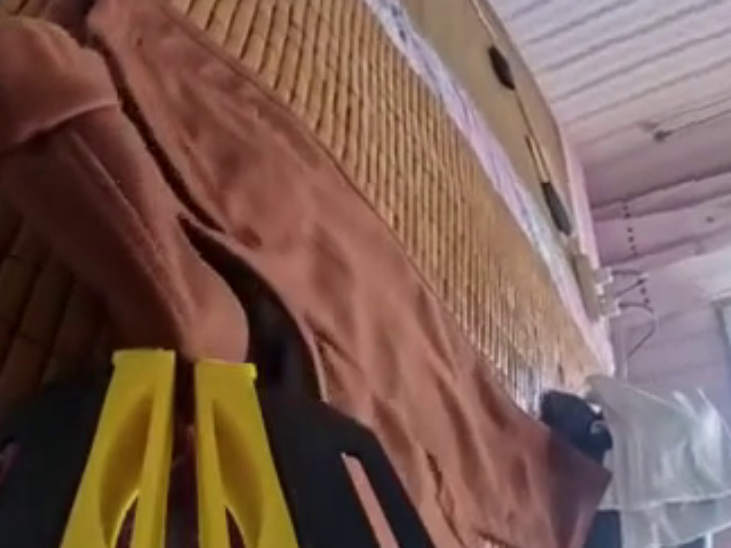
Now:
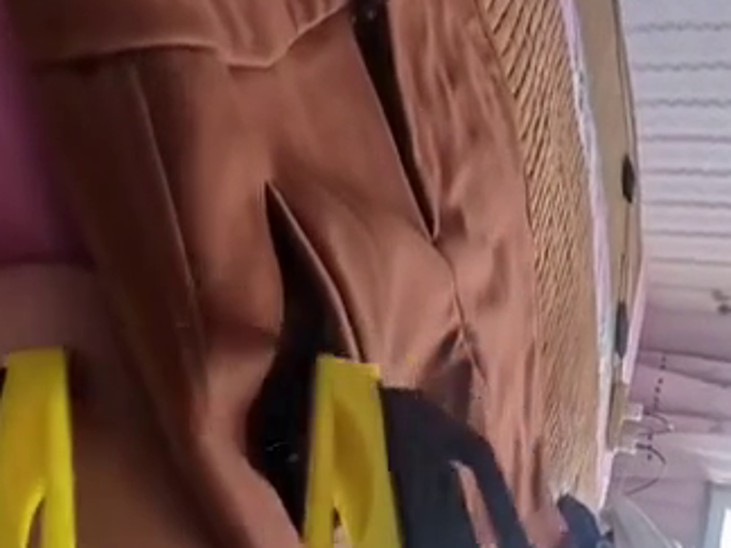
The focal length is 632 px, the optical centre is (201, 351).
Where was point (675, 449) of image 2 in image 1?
[668, 286]
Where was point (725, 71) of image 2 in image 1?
out of view
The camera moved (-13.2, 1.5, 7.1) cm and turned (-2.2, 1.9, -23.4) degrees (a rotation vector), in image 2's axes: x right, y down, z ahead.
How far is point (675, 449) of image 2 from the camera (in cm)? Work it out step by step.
Same point in image 1: (668, 286)
Lens distortion: too large to triangulate
Estimated depth ≈ 213.8 cm
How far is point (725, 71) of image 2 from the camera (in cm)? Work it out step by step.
Same point in image 1: out of view, so can't triangulate
Estimated depth ≈ 144.6 cm
